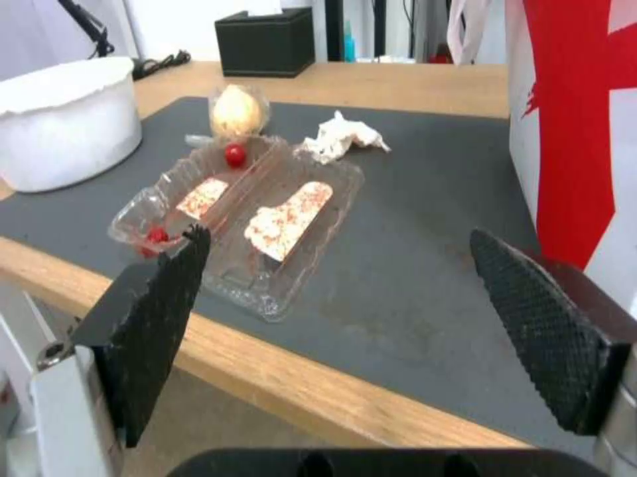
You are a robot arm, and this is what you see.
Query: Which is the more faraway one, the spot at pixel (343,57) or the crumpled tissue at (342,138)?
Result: The spot at pixel (343,57) lies farther out.
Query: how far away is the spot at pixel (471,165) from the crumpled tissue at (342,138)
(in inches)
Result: Just about 6.6in.
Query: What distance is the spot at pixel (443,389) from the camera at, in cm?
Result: The camera is 21.8cm from the spot at pixel (443,389).
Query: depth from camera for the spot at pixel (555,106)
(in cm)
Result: Close to 20.9cm.
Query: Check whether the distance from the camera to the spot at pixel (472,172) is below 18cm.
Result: no
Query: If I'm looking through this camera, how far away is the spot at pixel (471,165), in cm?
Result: I'd estimate 40.3cm.
